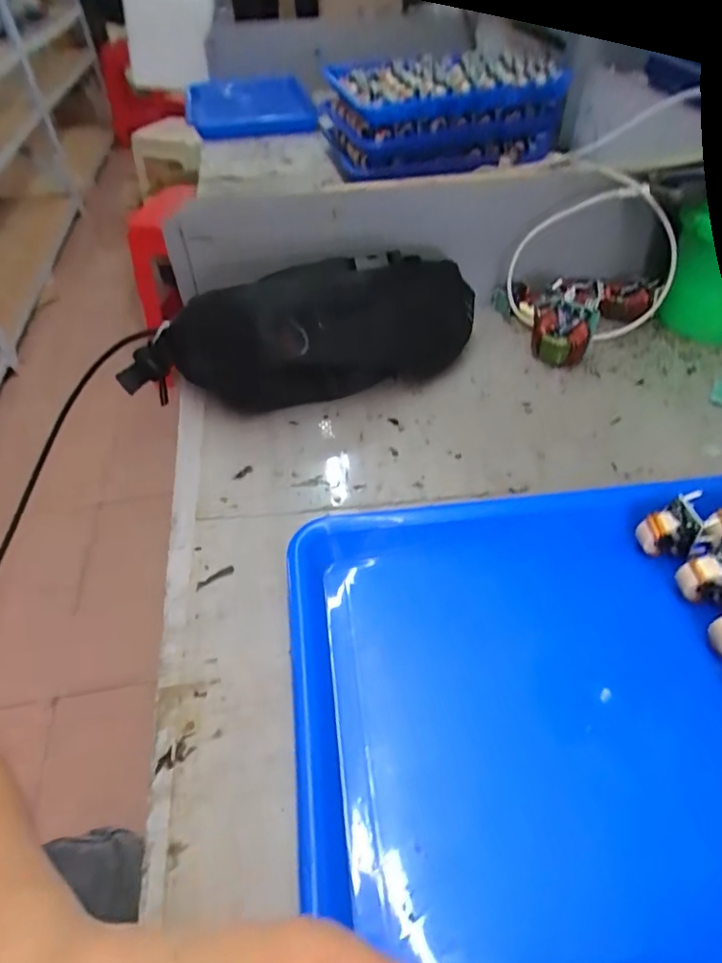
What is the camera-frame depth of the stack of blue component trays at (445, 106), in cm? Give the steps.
Opposite edges: (319, 126), (565, 95)
Physical size across the view ≈ 37.4 cm
Size in pixels = √((565 − 319)² + (126 − 95)²) = 248 px
Focal length ≈ 550 px
Distance = focal length × physical size / size in pixels = 550 × 37.4 / 248 = 82.9 cm
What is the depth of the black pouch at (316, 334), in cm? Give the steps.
Opposite edges: (115, 377), (474, 305)
Physical size across the view ≈ 32.4 cm
Size in pixels = √((474 − 115)² + (377 − 305)²) = 366 px
Distance = focal length × physical size / size in pixels = 550 × 32.4 / 366 = 48.7 cm
